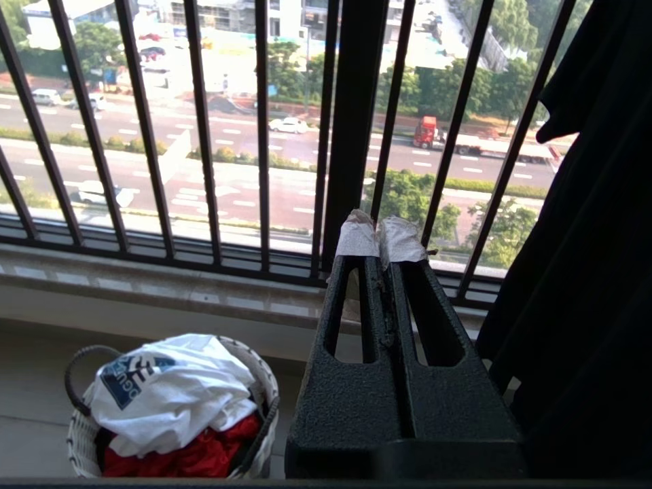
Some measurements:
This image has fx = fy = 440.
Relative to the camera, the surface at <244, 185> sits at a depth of 1055 millimetres.
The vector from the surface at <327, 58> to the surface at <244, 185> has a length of 365 millimetres.
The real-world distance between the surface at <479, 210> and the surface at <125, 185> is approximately 851 millimetres.
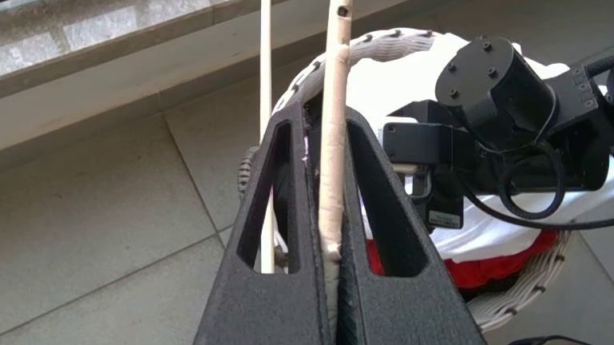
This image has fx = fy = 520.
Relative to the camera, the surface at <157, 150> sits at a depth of 884 millimetres.
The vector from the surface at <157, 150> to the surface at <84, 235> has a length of 182 millimetres.
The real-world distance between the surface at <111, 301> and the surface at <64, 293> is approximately 72 millimetres.
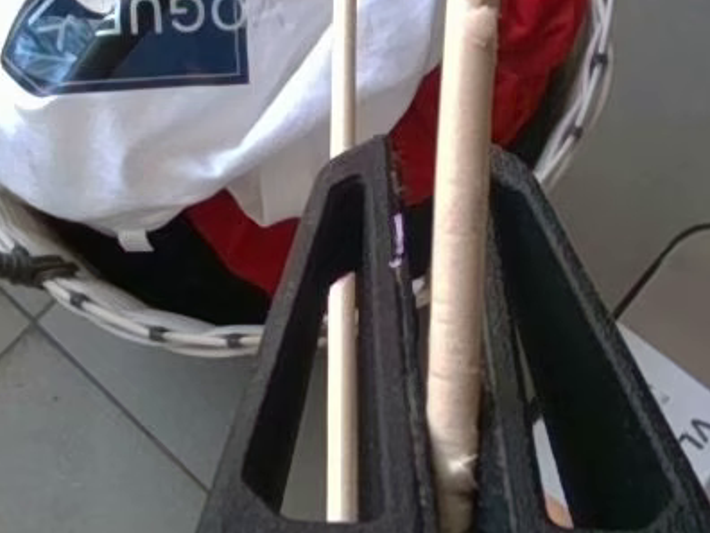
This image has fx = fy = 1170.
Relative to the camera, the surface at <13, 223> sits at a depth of 586 millimetres.
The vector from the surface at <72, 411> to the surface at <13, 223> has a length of 331 millimetres.
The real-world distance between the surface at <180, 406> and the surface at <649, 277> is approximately 387 millimetres.
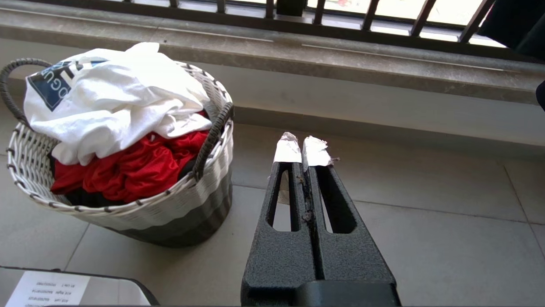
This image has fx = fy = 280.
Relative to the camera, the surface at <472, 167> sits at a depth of 905 millimetres.
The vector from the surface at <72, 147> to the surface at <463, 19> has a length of 920 millimetres.
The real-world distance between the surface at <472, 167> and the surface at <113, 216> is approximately 1002 millimetres.
